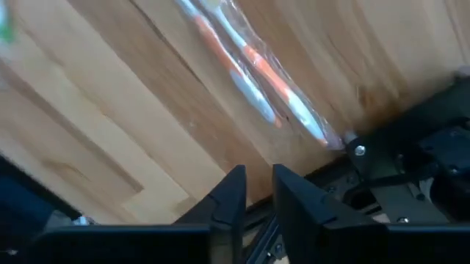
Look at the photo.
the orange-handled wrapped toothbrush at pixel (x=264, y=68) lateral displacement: 1.0 centimetres right
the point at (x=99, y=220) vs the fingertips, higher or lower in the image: lower
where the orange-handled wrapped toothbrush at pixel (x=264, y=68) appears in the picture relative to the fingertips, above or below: above
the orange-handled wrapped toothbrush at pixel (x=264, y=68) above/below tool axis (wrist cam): 3.5 centimetres up
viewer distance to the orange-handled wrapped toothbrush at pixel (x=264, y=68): 20.1 centimetres
